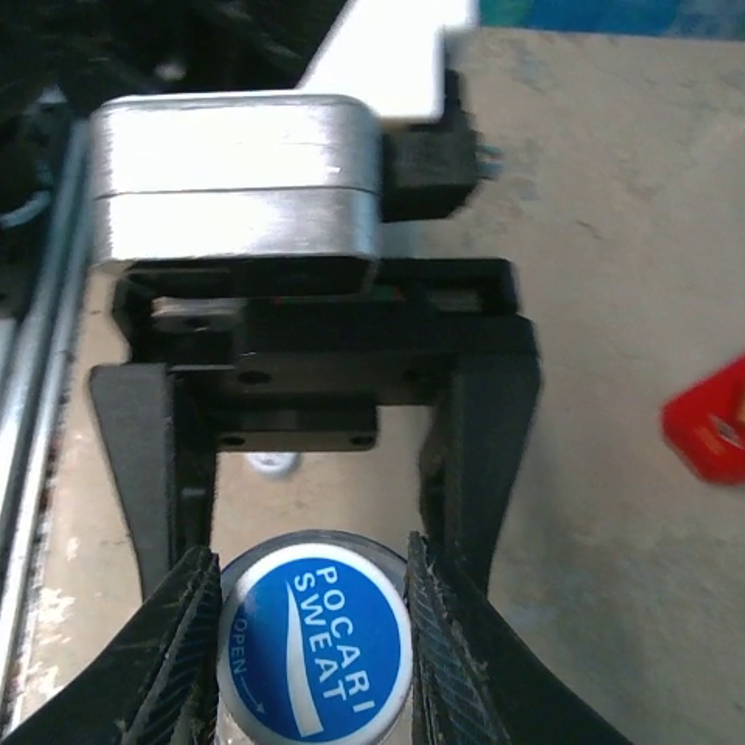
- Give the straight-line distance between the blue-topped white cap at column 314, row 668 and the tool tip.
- About 0.6 inches from the blue-topped white cap at column 314, row 668.
